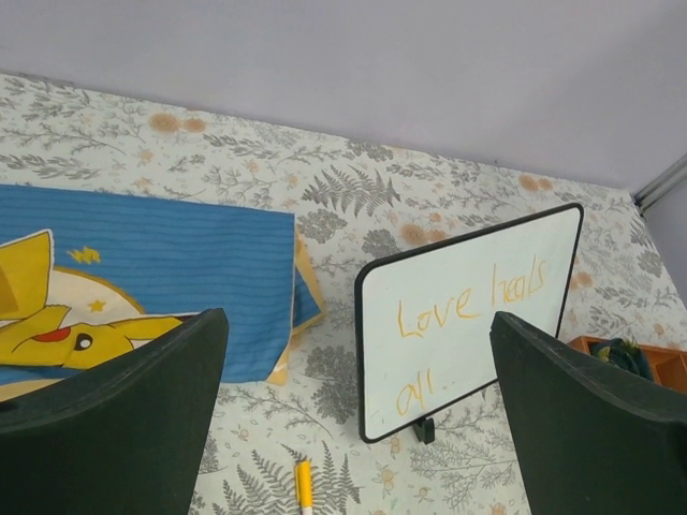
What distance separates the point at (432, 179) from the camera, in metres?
~0.754 m
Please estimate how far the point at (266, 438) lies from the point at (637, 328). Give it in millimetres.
~593 mm
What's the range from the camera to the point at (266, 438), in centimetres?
~47.1 cm
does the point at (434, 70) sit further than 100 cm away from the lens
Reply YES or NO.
NO
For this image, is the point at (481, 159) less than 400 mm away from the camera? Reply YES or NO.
NO
